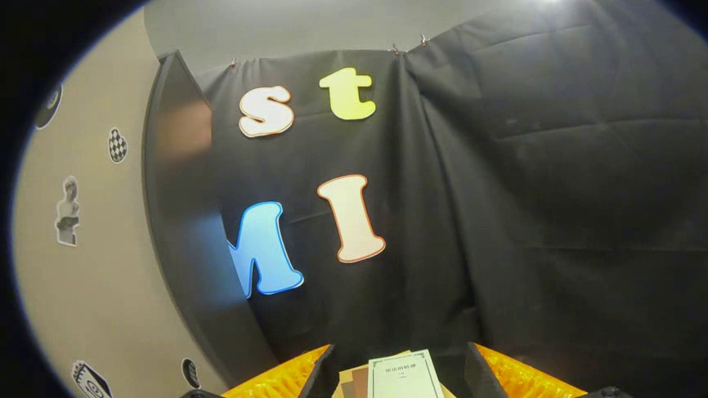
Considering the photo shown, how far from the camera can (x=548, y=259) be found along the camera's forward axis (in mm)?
518

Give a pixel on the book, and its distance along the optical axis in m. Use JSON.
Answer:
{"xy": [406, 391], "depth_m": 0.405}

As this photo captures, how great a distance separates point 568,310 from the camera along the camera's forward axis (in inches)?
17.54

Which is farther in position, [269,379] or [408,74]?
[408,74]

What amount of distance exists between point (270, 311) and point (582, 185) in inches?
38.42

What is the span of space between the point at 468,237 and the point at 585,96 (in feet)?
1.918

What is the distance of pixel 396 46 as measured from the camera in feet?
3.528

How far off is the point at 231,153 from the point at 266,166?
0.441ft

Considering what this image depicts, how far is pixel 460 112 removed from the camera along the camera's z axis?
30.09 inches

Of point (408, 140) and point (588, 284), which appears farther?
point (408, 140)

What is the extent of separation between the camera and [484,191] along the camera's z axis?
69.1cm

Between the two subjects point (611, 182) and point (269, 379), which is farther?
point (611, 182)

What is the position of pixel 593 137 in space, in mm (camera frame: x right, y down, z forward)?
(546, -205, 407)

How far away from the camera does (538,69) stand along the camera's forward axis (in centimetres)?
51.4

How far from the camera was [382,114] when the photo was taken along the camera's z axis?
0.963 metres

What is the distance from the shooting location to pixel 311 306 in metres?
0.774

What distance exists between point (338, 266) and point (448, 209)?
1.382ft

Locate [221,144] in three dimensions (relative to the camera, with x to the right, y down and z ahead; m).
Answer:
(-0.444, -0.220, 0.771)
